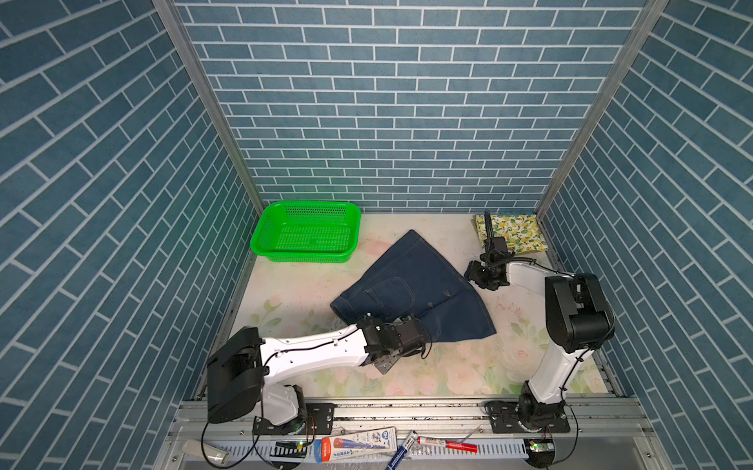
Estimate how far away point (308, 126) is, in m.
0.976
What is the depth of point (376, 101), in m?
0.906
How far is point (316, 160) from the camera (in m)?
1.076
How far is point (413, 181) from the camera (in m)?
1.152
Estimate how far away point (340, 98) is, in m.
0.902
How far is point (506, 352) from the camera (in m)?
0.872
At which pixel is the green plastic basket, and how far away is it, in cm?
(284, 232), 118.1 cm
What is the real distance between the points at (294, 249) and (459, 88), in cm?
80.2
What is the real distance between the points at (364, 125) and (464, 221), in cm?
56.8
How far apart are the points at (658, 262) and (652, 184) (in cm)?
20.0
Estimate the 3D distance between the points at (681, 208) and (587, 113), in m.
0.437
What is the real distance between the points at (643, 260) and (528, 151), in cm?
50.3
